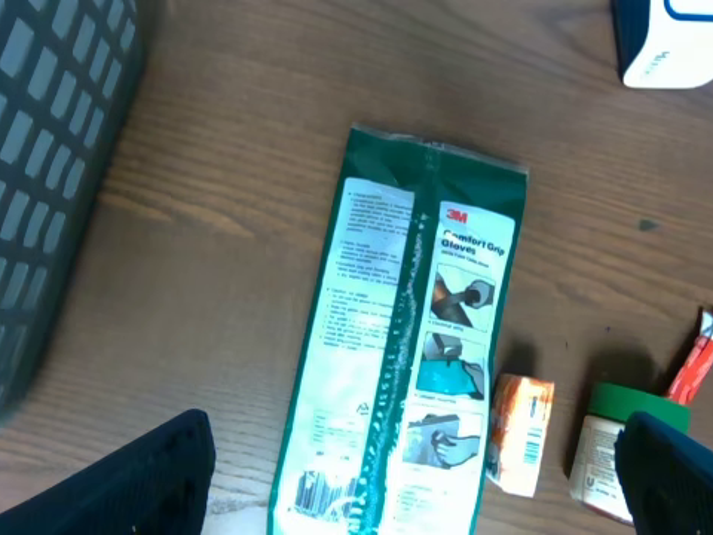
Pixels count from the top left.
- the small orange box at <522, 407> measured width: 34 millimetres
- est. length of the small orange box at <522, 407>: 75 millimetres
